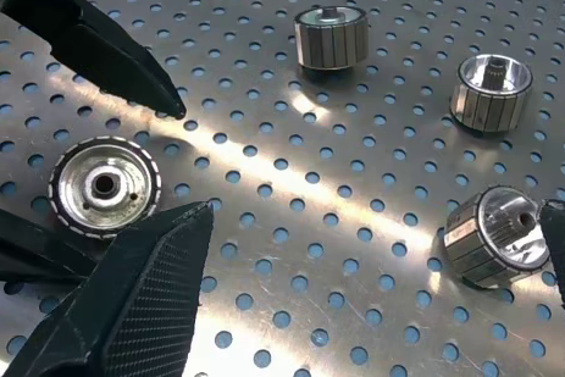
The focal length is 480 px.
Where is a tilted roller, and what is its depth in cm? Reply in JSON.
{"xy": [496, 233], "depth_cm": 18.4}
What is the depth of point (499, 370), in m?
0.18
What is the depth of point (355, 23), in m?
0.24
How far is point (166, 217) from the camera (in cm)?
8.8
